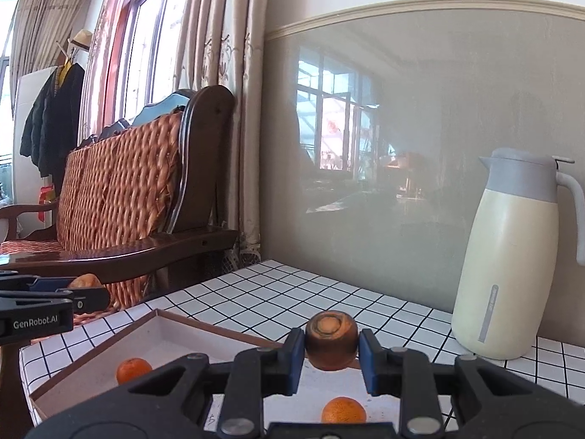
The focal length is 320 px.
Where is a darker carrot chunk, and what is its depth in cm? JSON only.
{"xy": [332, 344], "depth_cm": 13.0}
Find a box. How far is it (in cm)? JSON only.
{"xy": [173, 339], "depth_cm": 35.5}
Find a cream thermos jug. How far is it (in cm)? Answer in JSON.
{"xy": [509, 265], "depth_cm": 33.8}
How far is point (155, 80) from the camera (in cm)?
115.6
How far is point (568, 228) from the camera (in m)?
0.392
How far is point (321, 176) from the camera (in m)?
0.633
